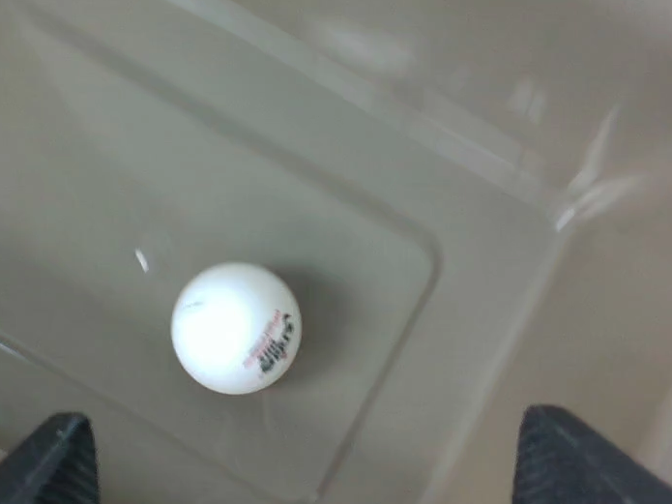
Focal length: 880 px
(1) Report the point-to-point distance between point [7, 348] and point [129, 116]. Report lengths in centimetres. Answer in a sentence.
Solution: distance from point [7, 348] to point [129, 116] is roughly 8.1 centimetres
(2) Range to point [129, 116] (centimetres)? Answer in a sentence.
Solution: The distance from the camera to point [129, 116] is 26.7 centimetres.
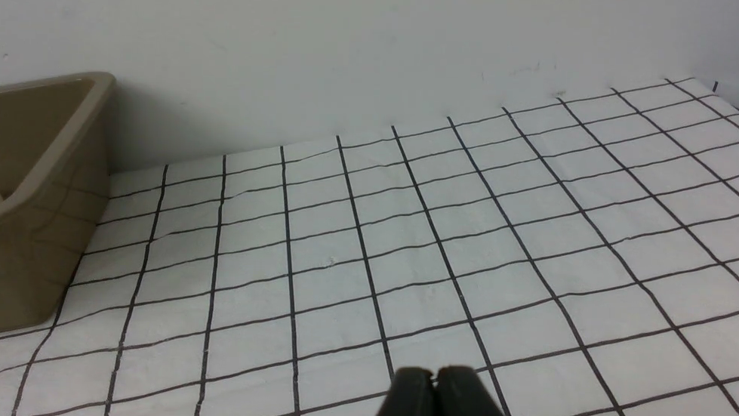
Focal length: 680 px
(3) Report the point-to-point distance between point [361, 44] and point [569, 275]. Report lengths in centimetres. Answer in a sentence.
Solution: distance from point [361, 44] to point [569, 275] is roughly 27.4 centimetres
(4) Range to point [569, 275] (centimetres)? Answer in a sentence.
Solution: The distance from the camera to point [569, 275] is 38.6 centimetres.
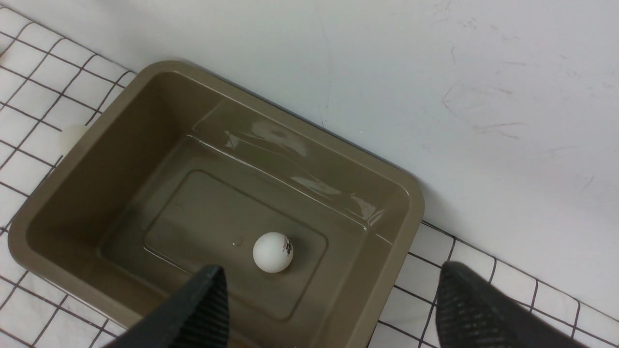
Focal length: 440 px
(5) Report the point-to-point distance between point [37, 316] and point [7, 299]. Report lengths in centimetres. Answer in a sentence.
Solution: distance from point [37, 316] to point [7, 299] is roughly 3.7 centimetres
(6) Range to point [421, 212] (centimetres)? Answer in a sentence.
Solution: The distance from the camera to point [421, 212] is 40.7 centimetres.
